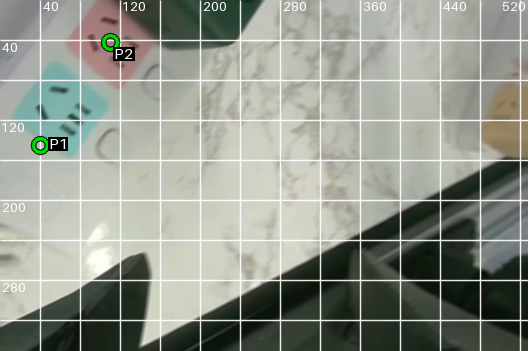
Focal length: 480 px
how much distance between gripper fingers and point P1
It measures 13.2 cm.
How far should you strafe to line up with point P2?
6.7 cm left.
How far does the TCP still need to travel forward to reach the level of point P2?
I'd say 12.8 cm.
